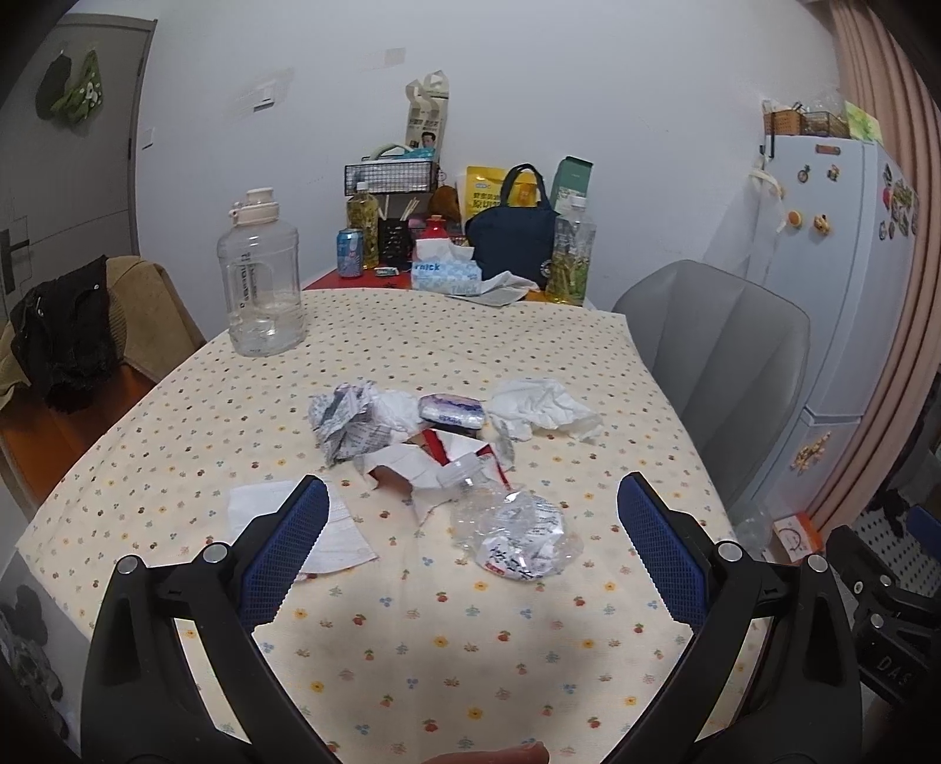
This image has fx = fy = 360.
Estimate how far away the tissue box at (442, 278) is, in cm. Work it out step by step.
Actual size ≈ 13.6 cm
Opposite edges: (411, 278), (481, 278)
Size in pixels = 481 - 411 = 70 px
Depth = focal length × actual size / size in pixels = 360 × 13.6 / 70 = 69.9 cm
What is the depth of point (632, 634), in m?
0.17
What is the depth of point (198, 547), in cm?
18.9
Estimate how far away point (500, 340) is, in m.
0.54
